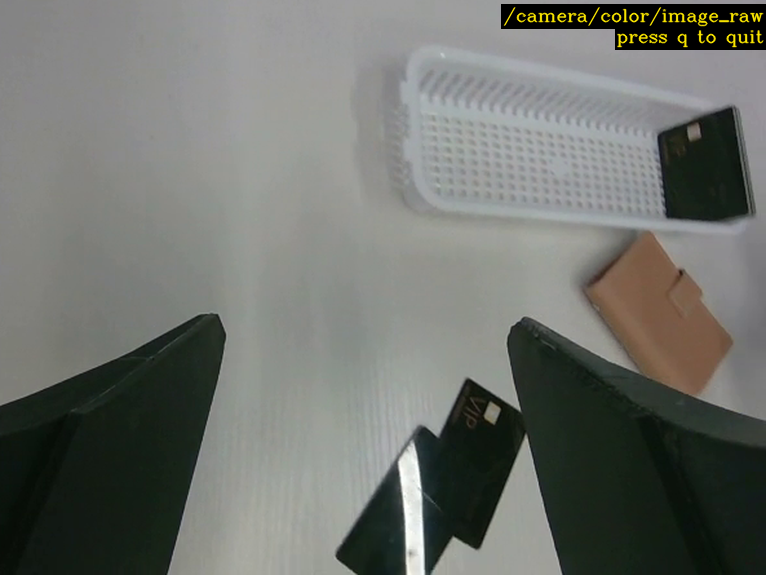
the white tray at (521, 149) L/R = Right
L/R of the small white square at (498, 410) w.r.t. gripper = Right
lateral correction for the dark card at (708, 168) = Right by 0.26 m
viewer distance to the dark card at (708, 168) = 0.37 m
